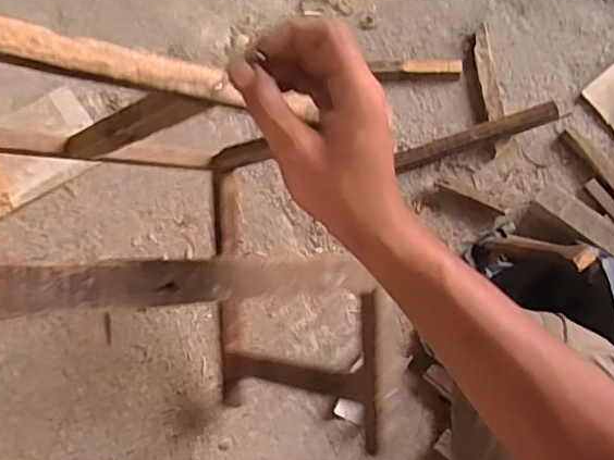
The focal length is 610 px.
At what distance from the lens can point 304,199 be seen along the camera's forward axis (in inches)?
13.82

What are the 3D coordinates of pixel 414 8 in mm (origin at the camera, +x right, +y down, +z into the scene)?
(195, -402, 1073)

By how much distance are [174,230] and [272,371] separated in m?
0.35

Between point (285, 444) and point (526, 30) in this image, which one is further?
point (526, 30)

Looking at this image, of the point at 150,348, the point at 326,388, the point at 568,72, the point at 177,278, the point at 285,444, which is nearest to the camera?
the point at 177,278

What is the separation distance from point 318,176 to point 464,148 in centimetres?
61.7

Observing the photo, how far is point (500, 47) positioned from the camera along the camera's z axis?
39.18 inches

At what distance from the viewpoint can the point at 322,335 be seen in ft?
2.71

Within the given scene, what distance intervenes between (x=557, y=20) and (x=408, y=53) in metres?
0.27

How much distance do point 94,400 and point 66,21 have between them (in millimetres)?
641

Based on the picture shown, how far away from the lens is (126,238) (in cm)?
93.5

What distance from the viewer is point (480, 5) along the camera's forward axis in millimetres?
1054

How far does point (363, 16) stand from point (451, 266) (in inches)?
32.63

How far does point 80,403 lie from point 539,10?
95.6 cm

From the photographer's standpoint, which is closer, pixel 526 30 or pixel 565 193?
pixel 565 193

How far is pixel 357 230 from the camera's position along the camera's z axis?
0.35 meters

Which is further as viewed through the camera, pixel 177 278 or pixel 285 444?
pixel 285 444

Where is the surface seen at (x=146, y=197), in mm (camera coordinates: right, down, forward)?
(-237, -50, 966)

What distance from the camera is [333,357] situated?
0.81 m

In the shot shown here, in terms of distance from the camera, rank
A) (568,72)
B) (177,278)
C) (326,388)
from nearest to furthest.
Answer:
(177,278) < (326,388) < (568,72)

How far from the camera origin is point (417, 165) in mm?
921

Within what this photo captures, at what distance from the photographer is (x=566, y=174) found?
878 millimetres

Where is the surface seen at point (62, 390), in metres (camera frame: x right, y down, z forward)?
(-0.310, 0.208, 0.851)
